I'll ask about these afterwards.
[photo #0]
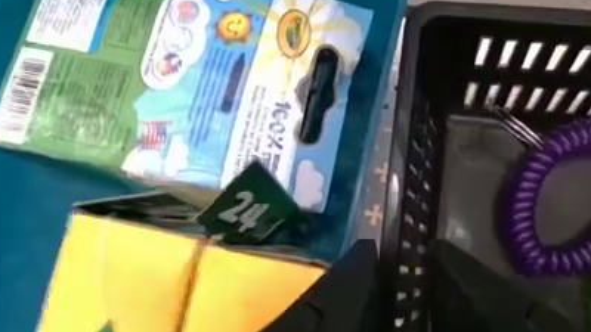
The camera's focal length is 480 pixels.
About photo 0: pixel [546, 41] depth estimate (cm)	11.0
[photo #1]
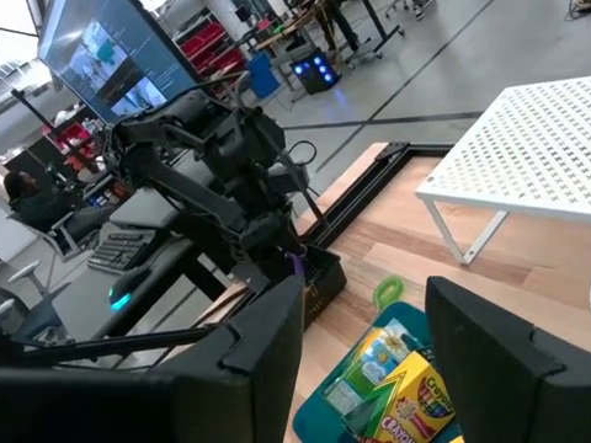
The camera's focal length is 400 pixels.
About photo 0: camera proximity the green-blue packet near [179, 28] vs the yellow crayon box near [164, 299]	yellow crayon box
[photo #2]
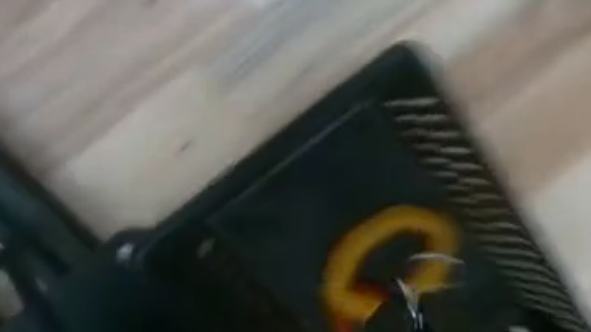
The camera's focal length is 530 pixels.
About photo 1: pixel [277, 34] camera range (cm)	547.1
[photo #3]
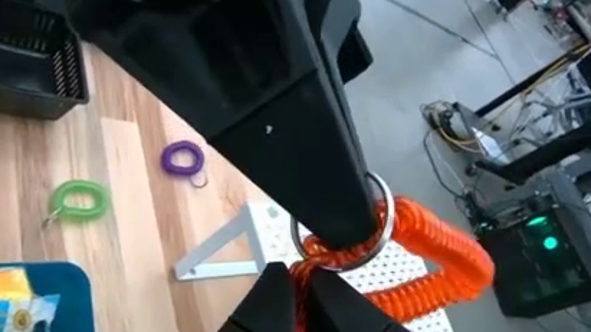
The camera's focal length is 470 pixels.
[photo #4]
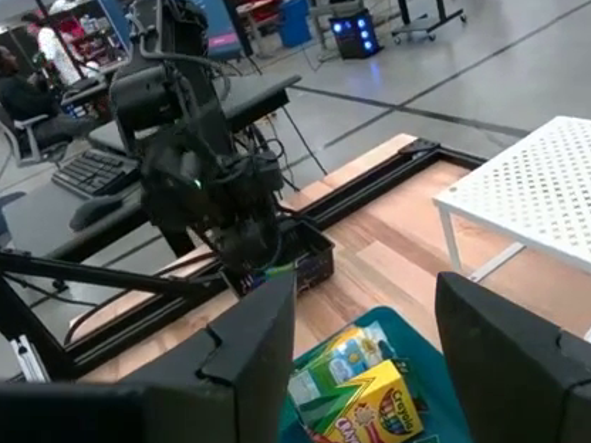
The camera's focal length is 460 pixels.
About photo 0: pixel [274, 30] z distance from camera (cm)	15.3
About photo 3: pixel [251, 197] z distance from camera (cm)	58.7
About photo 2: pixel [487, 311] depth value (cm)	23.6
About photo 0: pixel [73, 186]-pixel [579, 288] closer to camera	pixel [579, 288]
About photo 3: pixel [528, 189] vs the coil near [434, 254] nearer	coil near [434, 254]
